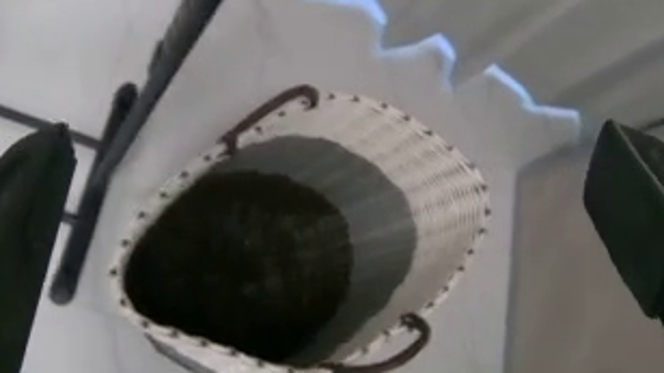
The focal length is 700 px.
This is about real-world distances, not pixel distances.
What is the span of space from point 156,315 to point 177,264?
9.3 centimetres

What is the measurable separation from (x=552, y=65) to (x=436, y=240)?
2.233ft

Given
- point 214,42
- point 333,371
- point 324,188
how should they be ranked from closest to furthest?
1. point 333,371
2. point 324,188
3. point 214,42

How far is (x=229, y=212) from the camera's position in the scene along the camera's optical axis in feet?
4.081

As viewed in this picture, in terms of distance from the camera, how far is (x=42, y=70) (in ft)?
3.860

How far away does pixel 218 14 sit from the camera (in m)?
1.374

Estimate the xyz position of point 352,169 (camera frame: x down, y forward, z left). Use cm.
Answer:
(-2.8, 108.3, -2.9)

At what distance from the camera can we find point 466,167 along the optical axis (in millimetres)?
981

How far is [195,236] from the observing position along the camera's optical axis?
120.3 cm

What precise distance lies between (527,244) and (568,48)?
42.4cm

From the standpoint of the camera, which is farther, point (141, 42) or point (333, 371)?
point (141, 42)

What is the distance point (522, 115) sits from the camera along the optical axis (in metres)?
1.683

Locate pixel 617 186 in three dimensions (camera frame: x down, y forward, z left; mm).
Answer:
(0, 193, -76)

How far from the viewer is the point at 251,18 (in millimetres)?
1406

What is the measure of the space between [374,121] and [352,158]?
12.1 cm

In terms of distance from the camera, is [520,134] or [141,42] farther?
[520,134]

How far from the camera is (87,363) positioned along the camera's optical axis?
3.611 ft

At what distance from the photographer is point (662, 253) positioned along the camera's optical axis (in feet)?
0.561

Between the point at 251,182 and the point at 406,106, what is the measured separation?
50.1 centimetres

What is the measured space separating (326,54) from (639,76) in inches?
26.35

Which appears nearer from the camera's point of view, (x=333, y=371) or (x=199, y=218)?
(x=333, y=371)

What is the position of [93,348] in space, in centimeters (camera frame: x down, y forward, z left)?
(26.2, 111.2, 38.8)

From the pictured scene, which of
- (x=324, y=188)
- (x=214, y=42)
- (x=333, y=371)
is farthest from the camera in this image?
(x=214, y=42)
